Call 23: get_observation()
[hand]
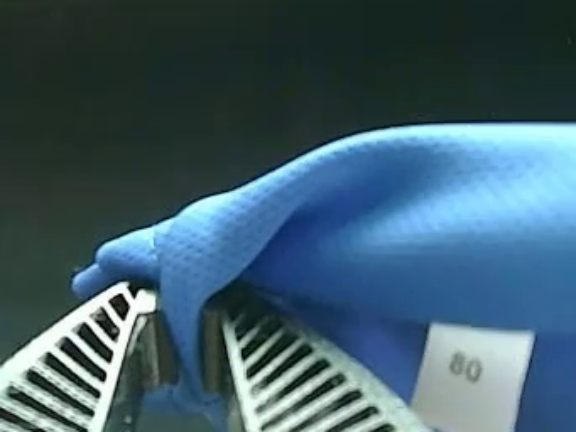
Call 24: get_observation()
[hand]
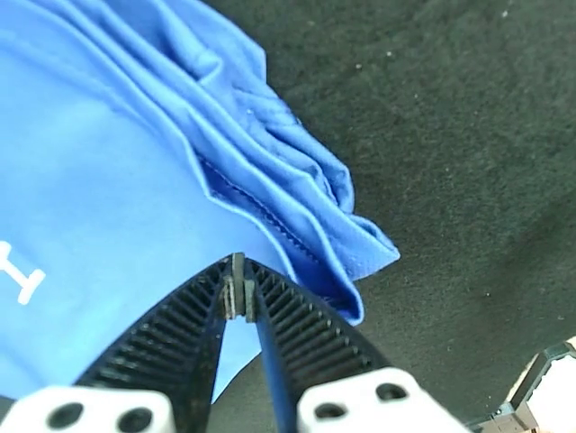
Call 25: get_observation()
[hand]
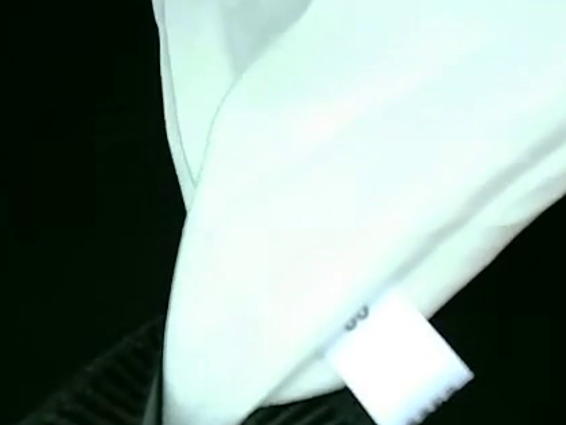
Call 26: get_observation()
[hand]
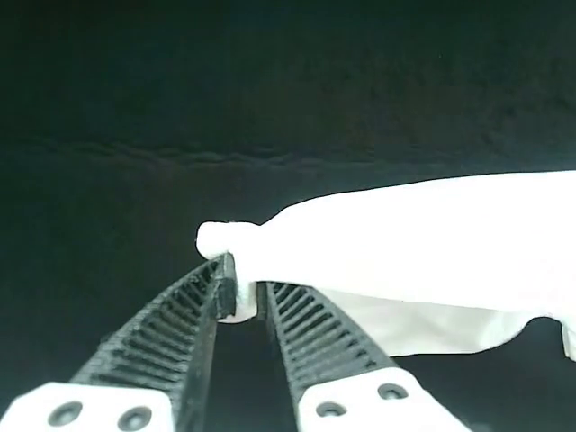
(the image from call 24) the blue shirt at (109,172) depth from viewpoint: 13 cm
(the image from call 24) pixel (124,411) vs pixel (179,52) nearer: pixel (124,411)
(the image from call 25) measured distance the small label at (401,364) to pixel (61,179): 19 cm
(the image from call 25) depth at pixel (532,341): 28 cm
